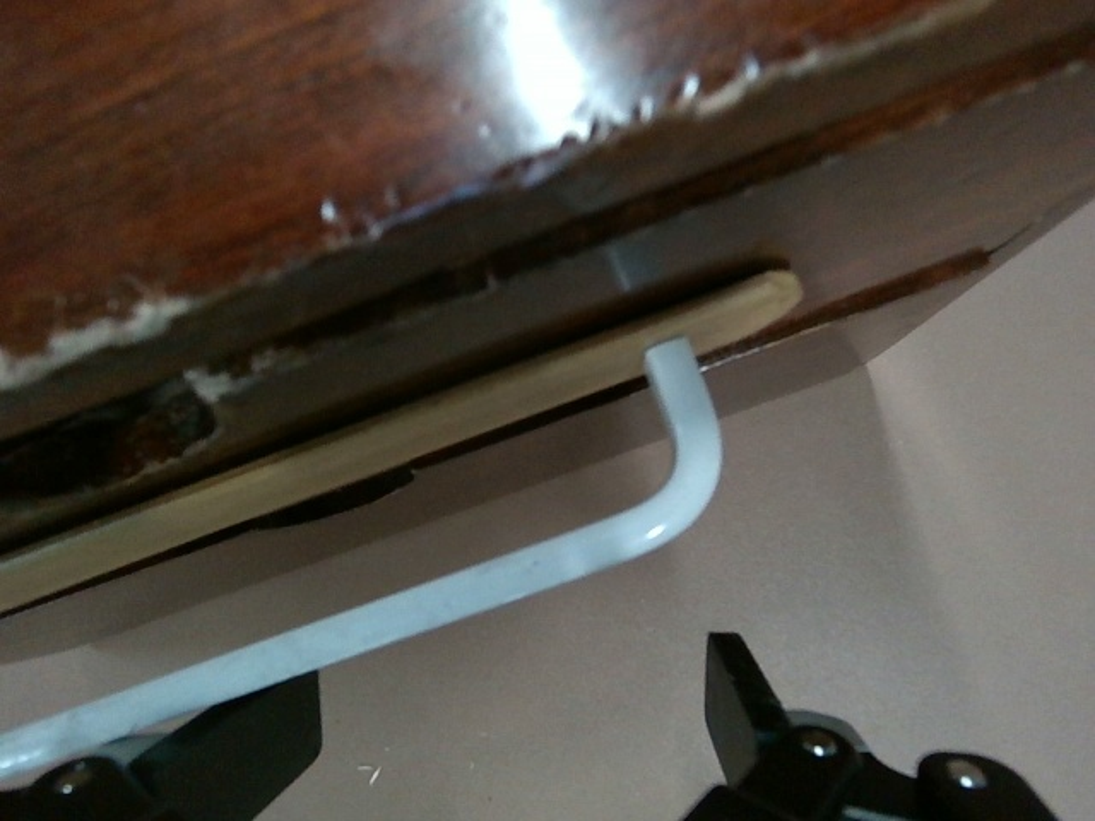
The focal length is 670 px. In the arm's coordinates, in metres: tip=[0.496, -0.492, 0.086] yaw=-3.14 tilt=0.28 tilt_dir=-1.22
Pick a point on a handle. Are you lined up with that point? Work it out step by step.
Handle: pixel (514, 573)
Spot straight below the gripper: (553, 619)
Error right in the image ≈ 0.011 m (as if seen from straight overhead; perspective puts the point's pixel left of the landing spot)
Error up in the image ≈ 0.026 m
Image right, in the arm's axes = (cos(yaw), sin(yaw)) = (cos(-3.14), sin(-3.14)) = (-1.000, -0.002)
Image up, in the arm's axes = (-sin(yaw), cos(yaw)) = (0.002, -1.000)
Move = error right * image right + error up * image up = 0.011 * (-1.000, -0.002) + 0.026 * (0.002, -1.000) = (-0.011, -0.026) m
Goal = tip + move = (0.496, -0.492) + (-0.011, -0.026) = (0.485, -0.518) m
Length of the move = sqrt((-0.011)^2 + (-0.026)^2) = 0.028 m
Lined up (within 0.02 m)? 0.028 >= 0.02, so no
